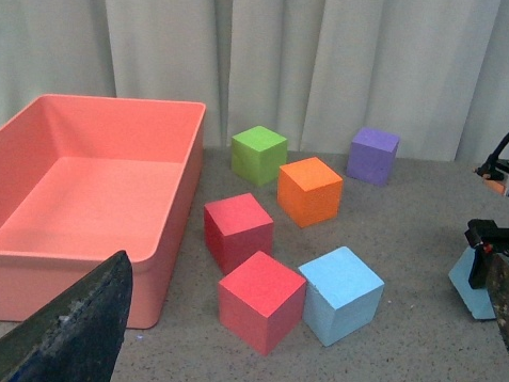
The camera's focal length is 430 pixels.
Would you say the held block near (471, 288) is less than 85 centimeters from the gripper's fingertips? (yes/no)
Yes.

